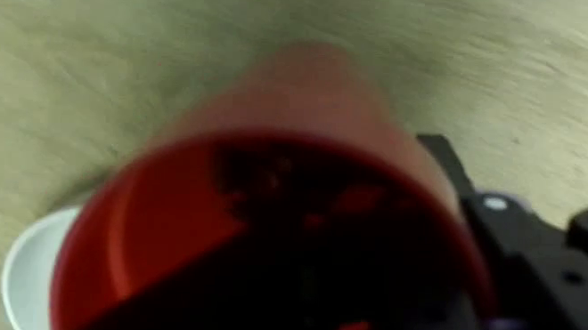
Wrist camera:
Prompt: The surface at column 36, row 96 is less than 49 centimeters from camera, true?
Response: yes

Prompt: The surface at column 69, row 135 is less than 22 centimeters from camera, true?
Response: no

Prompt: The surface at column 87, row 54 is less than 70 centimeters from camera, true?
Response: yes

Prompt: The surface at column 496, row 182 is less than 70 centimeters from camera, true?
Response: yes

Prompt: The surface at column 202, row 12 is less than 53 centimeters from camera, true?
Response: yes

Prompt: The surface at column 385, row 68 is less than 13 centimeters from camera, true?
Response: no

